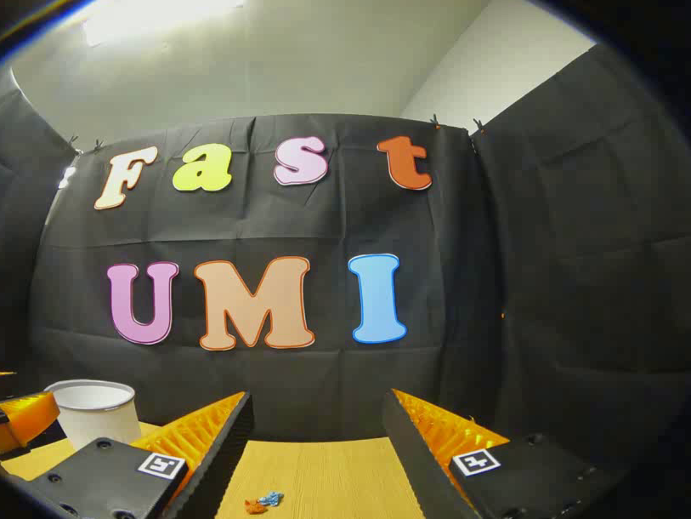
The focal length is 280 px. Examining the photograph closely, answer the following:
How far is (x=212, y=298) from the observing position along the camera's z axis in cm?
79.4

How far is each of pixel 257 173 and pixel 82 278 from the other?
0.837 m

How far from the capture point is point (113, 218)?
2.674ft

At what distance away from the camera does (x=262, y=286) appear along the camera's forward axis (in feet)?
2.725

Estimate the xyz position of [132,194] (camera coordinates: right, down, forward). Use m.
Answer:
(-0.831, -0.340, 0.861)

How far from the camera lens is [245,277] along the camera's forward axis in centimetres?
83.3

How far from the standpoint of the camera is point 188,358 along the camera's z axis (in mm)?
717

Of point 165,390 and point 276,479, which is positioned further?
point 165,390

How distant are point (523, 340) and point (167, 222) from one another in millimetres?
1407

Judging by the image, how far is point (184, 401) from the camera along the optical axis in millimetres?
667

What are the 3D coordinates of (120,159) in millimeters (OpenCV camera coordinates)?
(-991, -584, 900)

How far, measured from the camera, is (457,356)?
2.890ft

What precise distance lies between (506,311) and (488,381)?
31.9 cm

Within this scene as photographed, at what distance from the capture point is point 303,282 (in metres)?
0.857

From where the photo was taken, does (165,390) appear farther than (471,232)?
No

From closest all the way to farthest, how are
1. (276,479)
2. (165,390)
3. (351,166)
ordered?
1. (276,479)
2. (165,390)
3. (351,166)

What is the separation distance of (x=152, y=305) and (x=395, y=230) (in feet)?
2.889

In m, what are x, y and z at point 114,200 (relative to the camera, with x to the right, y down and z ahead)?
(-0.922, -0.327, 0.839)

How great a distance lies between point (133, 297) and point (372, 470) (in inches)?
37.45

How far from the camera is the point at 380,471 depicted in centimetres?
47.4

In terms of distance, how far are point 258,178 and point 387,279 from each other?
0.613m

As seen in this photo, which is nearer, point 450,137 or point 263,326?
point 263,326

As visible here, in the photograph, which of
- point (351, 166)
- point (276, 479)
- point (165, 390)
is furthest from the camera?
point (351, 166)
